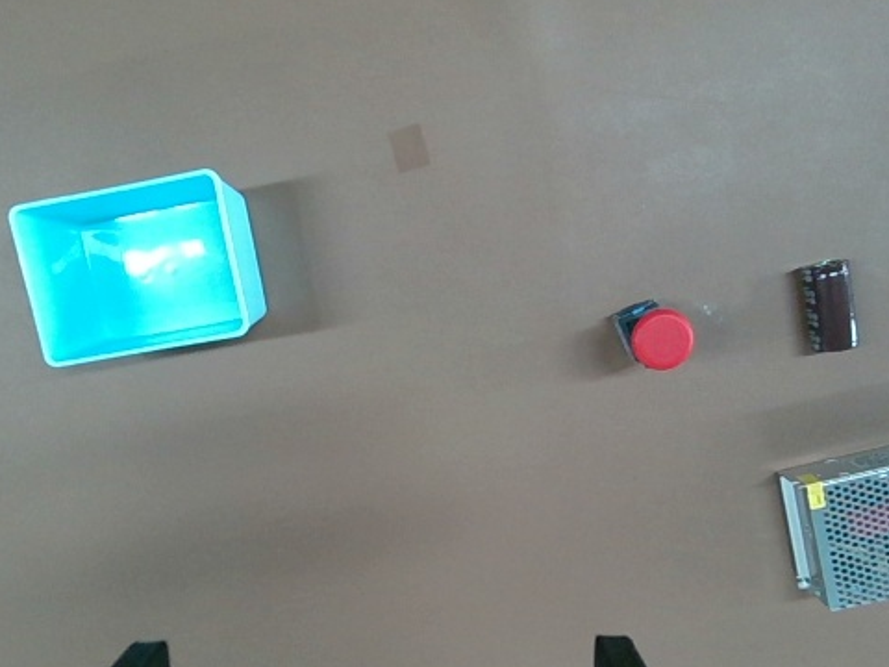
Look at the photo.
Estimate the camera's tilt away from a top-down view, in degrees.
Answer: 6
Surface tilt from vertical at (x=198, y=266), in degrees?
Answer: 89
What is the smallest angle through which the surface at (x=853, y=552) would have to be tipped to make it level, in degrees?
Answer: 0
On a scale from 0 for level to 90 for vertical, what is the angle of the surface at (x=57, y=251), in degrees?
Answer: 85
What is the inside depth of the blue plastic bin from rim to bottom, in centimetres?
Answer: 6.7
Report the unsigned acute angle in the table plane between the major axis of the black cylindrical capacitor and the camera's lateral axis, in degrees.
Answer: 80
